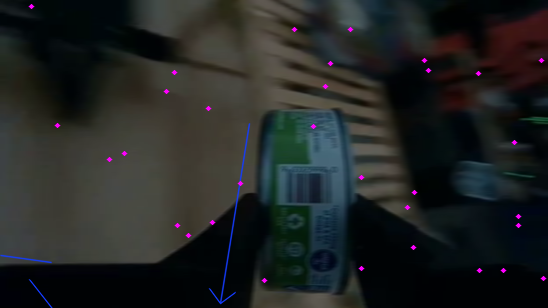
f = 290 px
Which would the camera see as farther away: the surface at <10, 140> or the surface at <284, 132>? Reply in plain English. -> The surface at <10, 140> is the more distant one.
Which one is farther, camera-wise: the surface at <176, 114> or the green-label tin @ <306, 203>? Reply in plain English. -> The surface at <176, 114>.
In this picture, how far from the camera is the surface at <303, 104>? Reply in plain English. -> 29.7 cm.
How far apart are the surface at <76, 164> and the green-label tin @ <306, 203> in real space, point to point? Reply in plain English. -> Roughly 28.5 cm.
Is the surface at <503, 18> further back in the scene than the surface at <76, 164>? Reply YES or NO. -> YES.
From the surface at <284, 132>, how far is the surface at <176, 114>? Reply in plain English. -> About 30.4 cm, straight-line.
